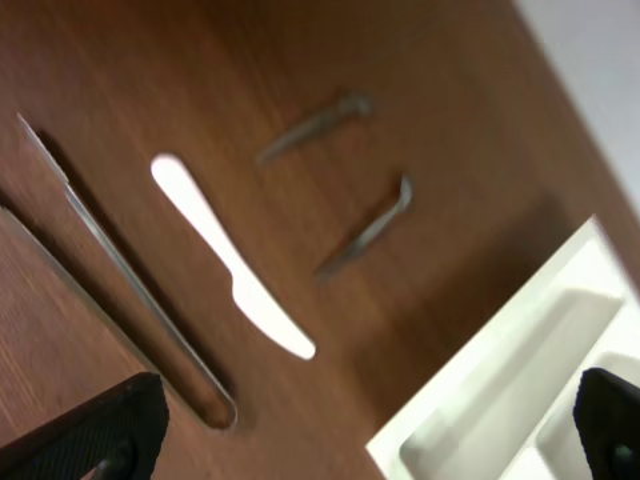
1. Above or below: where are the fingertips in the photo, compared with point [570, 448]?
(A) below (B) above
B
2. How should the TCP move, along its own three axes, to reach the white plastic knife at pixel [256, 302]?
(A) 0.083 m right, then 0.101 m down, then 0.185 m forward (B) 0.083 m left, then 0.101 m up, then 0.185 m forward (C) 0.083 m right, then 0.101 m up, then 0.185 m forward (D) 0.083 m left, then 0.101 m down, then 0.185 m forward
D
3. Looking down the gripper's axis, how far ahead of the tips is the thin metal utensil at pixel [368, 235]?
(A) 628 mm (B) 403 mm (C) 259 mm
C
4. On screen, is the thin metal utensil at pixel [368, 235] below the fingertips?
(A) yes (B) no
B
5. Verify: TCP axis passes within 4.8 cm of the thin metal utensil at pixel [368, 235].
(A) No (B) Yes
A
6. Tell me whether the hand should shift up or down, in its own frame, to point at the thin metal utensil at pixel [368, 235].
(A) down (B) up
A
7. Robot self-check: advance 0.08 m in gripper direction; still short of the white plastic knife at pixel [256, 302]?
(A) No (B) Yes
B
